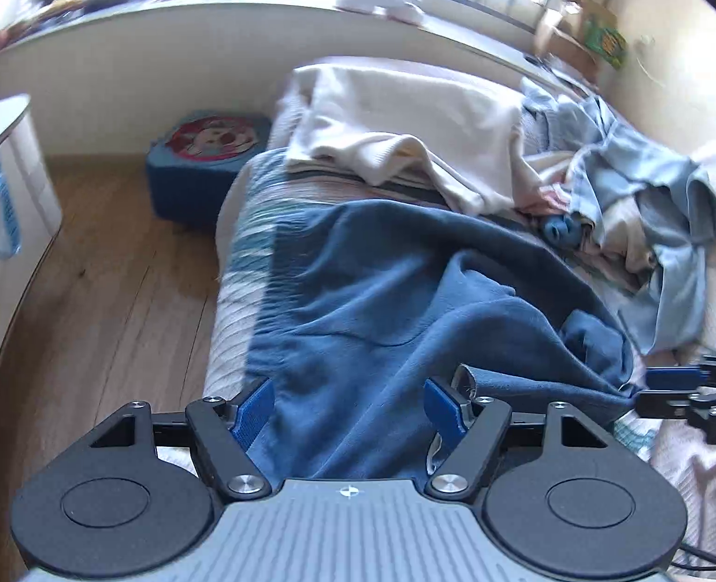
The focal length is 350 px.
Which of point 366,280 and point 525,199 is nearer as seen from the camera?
point 366,280

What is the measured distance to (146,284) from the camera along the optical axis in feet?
2.162

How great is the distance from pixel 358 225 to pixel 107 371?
587 millimetres

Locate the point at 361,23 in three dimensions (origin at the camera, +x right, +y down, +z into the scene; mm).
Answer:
(12, -550, 560)

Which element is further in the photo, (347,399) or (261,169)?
(261,169)

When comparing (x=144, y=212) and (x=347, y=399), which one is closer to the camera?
(x=347, y=399)

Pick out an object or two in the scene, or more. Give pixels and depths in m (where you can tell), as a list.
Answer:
- blue stool [205,162]: 0.584 m
- cream garment [404,130]

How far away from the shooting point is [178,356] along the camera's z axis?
59.0 cm

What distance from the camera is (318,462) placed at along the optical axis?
17.8 centimetres

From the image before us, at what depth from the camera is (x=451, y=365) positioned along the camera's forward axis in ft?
0.664

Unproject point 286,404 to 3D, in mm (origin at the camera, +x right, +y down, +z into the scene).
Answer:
(-42, 67, 196)

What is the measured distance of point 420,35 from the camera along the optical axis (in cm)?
57.6

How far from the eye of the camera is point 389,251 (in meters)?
0.266

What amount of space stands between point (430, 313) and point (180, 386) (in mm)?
514

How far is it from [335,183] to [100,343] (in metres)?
0.585

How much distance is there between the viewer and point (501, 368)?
20.7 cm

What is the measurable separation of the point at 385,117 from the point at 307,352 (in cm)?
31.1

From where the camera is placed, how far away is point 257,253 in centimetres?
28.6
